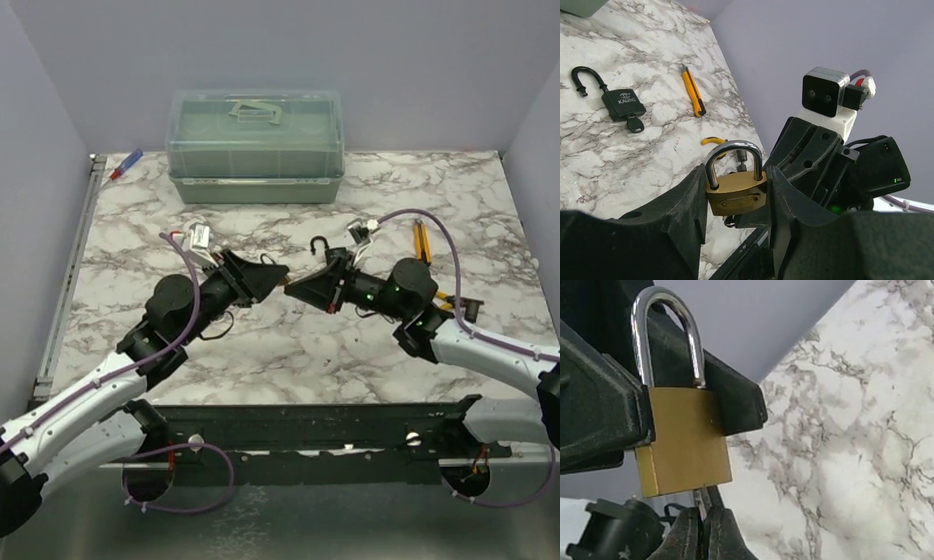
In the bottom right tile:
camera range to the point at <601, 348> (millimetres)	202
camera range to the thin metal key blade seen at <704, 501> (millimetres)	141
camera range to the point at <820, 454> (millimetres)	498
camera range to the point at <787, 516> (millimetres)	479
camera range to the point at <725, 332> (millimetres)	697
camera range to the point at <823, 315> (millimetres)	724
